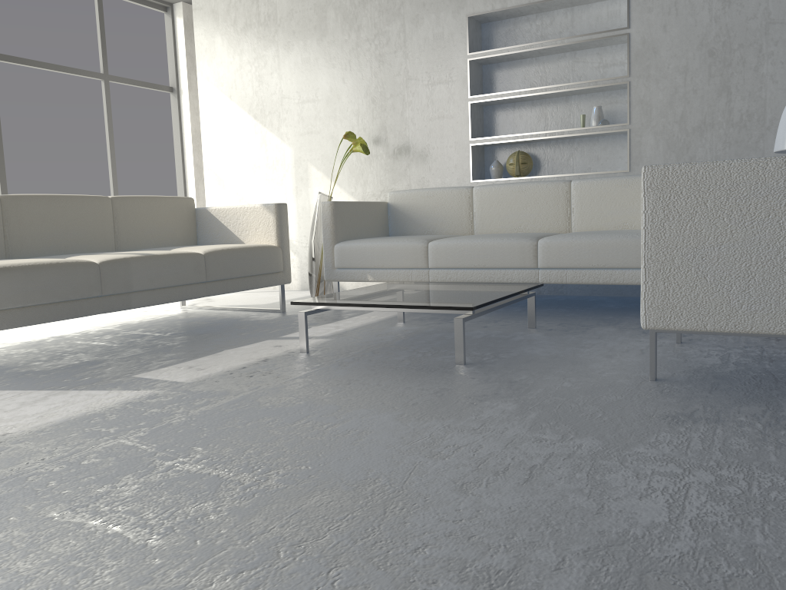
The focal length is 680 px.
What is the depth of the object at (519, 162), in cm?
411.3
